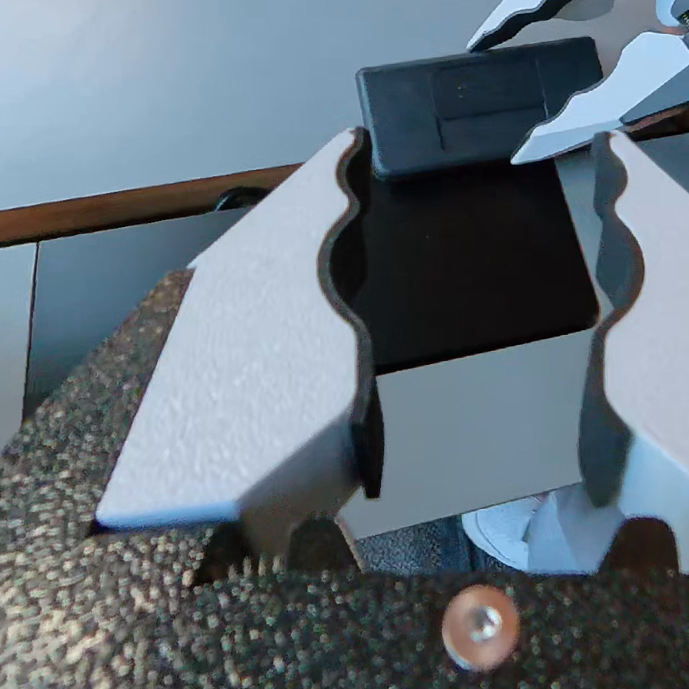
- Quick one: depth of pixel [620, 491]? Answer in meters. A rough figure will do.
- Looks like 0.07 m.
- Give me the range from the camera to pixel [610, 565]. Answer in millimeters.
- The depth is 59 mm.
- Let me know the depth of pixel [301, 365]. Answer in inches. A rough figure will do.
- It's 3 in away.
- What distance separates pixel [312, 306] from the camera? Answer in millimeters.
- The depth is 91 mm.
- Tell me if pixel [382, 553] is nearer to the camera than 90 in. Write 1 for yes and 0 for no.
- 1
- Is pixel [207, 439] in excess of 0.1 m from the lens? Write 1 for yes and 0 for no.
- 0
